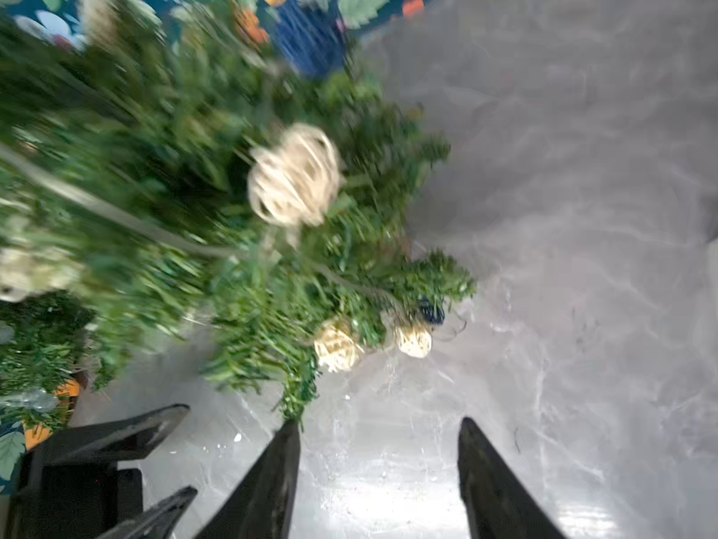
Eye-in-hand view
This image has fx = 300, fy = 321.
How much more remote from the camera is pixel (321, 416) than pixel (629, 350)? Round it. approximately 12 cm
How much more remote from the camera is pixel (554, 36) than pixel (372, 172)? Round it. approximately 17 cm
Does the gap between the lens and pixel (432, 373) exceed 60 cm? no
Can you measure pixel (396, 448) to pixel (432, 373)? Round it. approximately 9 cm
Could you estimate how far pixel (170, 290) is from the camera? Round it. approximately 14 cm
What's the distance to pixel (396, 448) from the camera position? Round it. approximately 34 cm
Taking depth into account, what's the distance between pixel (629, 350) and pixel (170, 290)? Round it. approximately 36 cm
